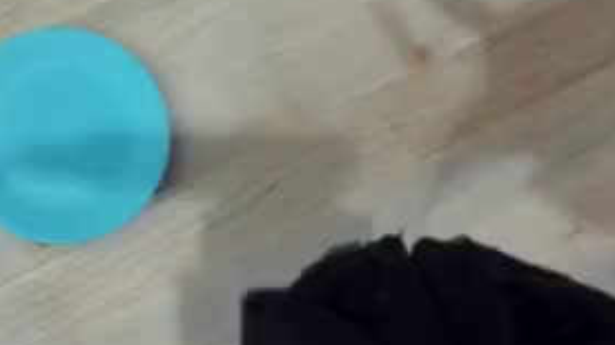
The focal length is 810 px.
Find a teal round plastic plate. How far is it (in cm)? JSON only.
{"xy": [59, 132], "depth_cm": 42.9}
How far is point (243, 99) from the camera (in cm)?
44.2
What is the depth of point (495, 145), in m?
0.452
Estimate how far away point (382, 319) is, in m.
0.163
